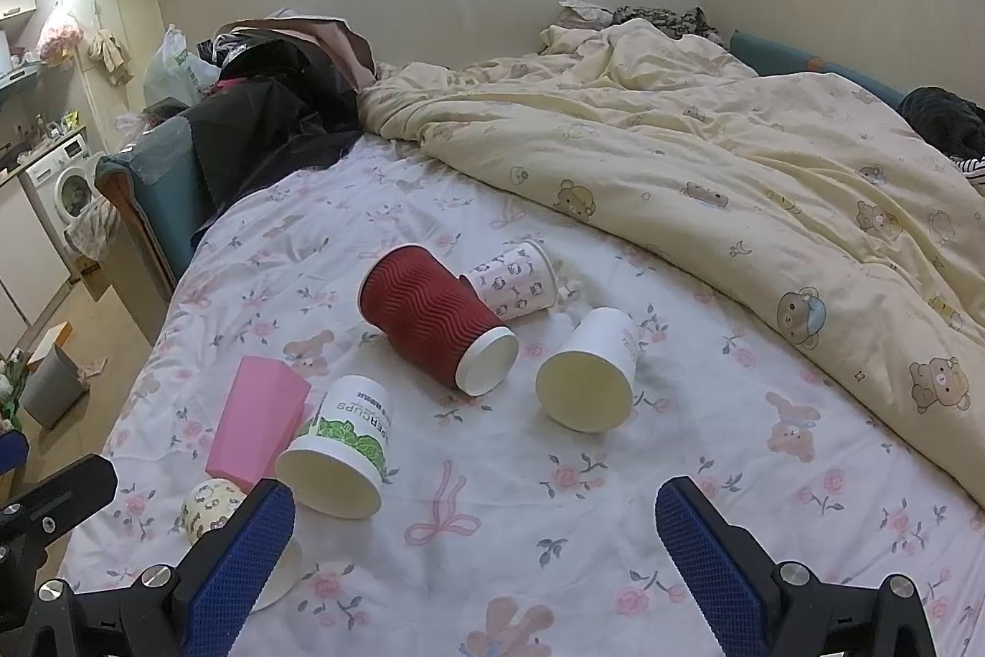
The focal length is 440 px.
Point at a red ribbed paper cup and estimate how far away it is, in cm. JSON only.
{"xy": [430, 314], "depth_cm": 34.3}
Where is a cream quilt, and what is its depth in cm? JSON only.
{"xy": [788, 191], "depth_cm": 42.5}
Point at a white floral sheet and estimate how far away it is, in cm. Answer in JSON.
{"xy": [510, 625], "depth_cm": 22.1}
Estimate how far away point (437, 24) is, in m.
1.197
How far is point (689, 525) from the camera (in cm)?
9.0
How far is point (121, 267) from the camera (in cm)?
71.8
